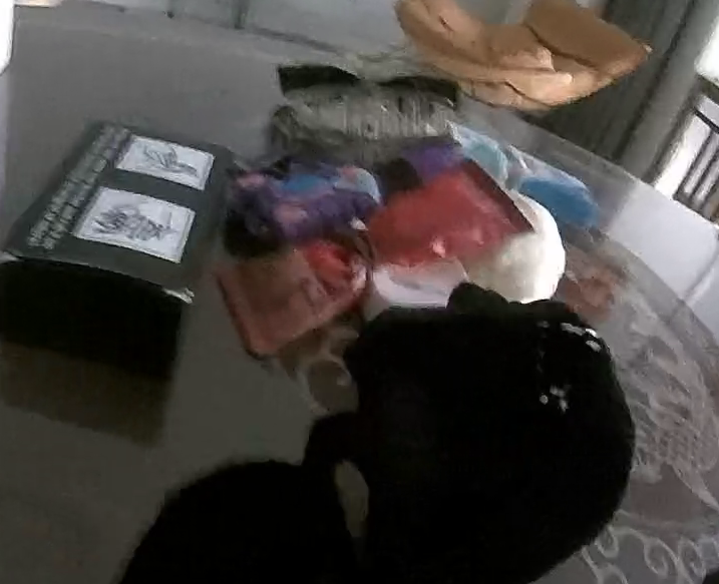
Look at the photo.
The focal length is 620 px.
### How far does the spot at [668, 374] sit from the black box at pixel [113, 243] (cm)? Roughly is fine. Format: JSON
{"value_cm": 31}

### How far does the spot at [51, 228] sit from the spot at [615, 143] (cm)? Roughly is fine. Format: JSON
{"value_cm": 252}

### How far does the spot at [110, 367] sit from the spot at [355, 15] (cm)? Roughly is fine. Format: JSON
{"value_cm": 258}

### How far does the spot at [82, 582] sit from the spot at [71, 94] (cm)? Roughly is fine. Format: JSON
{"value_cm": 30}

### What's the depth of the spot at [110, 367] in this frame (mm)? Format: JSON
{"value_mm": 181}

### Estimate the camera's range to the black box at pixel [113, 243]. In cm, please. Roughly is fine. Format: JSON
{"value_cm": 17}

